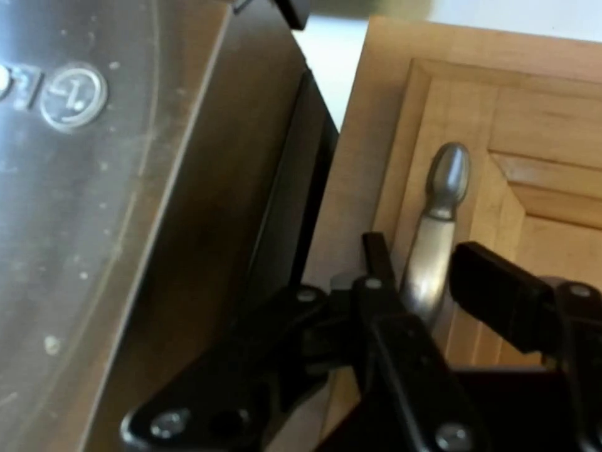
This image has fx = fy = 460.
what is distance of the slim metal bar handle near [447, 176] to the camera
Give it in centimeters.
That's 16.5 centimeters.

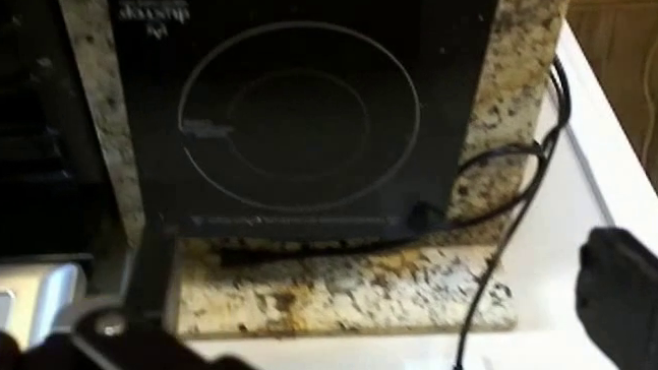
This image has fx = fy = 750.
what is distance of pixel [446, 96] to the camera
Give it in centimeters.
That's 63.6 centimeters.

